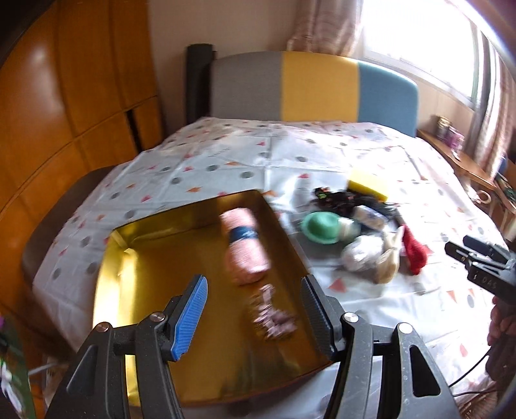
Does the pink fluffy towel seen at (x=248, y=262) measure less than 20 millimeters from side to side? Yes or no?
No
Which of the two, the pink fluffy towel seen at (x=248, y=262) or the gold tray seen at (x=153, y=255), is further from the camera? Reply in plain English.
It's the gold tray.
